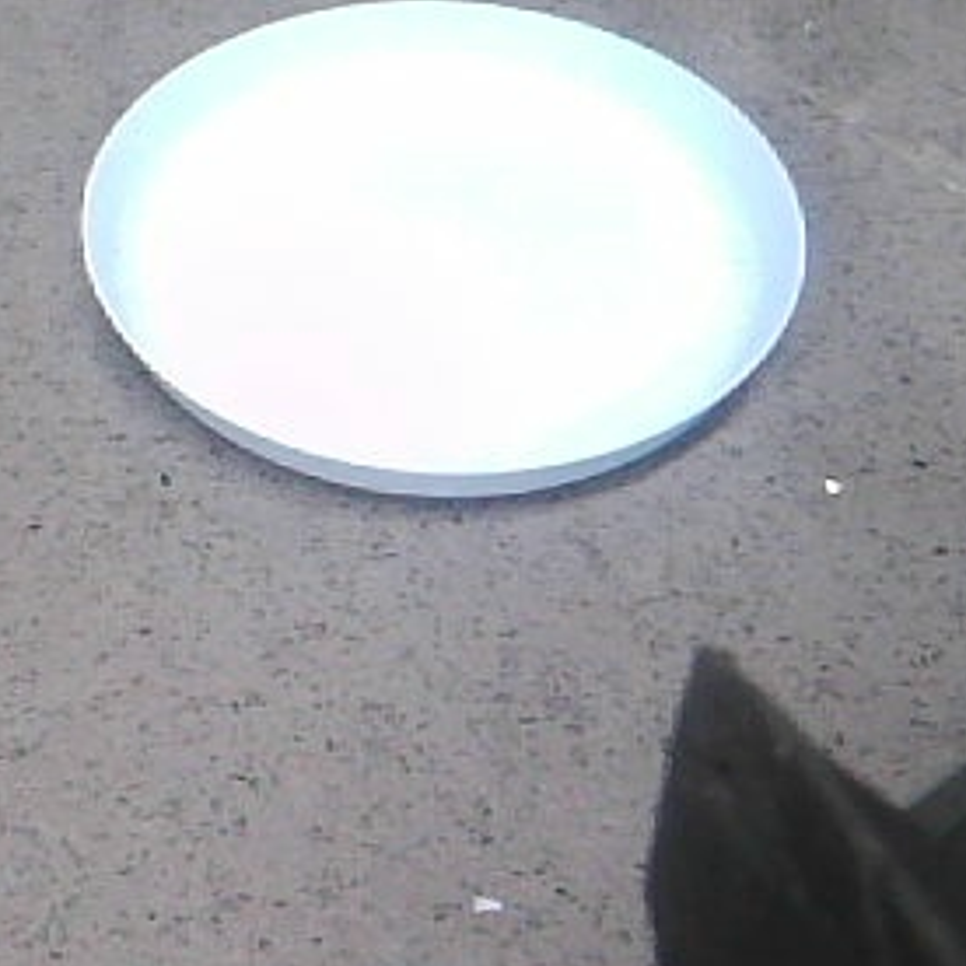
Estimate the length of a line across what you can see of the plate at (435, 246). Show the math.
Actual size ≈ 17.8 cm
Edge pixels: (85, 248), (803, 248)
Apparent size = 803 - 85 = 718 px
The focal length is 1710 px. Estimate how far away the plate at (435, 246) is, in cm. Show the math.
Depth = focal length × actual size / apparent size = 1710 × 17.8 / 718 = 42.4 cm
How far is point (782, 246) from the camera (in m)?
0.431
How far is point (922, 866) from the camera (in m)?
0.087
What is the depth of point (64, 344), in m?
0.432
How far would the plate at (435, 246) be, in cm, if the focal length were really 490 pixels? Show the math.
Depth = focal length × actual size / apparent size = 490 × 17.8 / 718 = 12.1 cm
